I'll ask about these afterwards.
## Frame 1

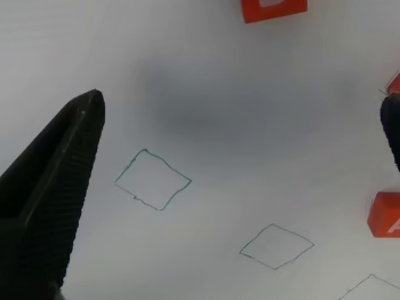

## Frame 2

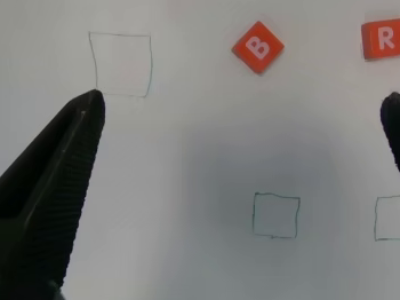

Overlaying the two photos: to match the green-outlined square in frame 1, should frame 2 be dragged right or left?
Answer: left
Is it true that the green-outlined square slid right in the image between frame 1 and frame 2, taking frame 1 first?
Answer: yes
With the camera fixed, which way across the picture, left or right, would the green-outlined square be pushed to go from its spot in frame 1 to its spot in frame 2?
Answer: right
